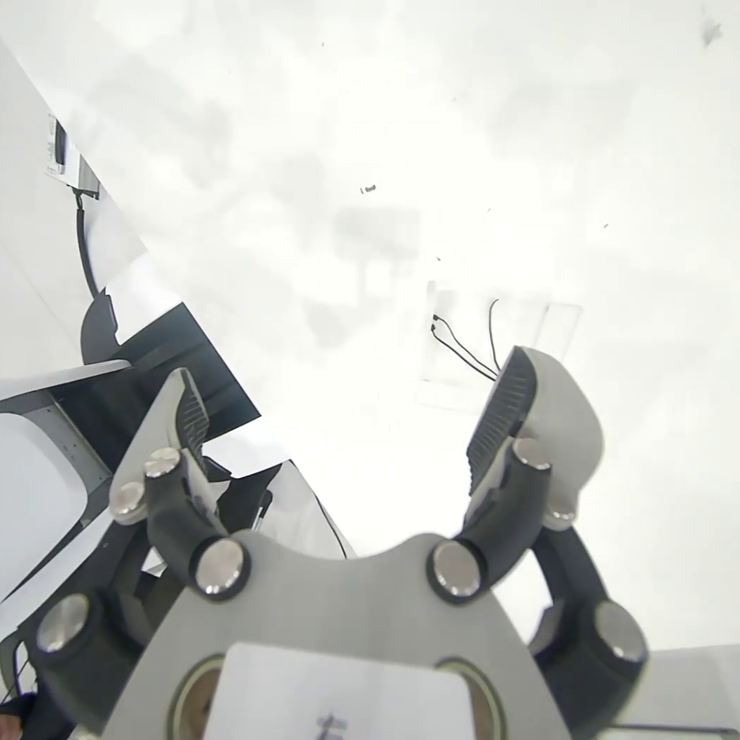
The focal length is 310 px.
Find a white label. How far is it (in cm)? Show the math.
Position in the image: (270, 692)
Opposite edges: (216, 691), (467, 691)
Apparent span = 467 − 216 = 251 px
True span ≈ 3.6 cm
Depth = focal length × true span ÷ apparent span = 310 × 3.6 ÷ 251 = 4.4 cm
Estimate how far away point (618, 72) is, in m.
0.19
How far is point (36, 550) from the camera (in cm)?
29.9
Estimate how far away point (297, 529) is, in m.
1.30
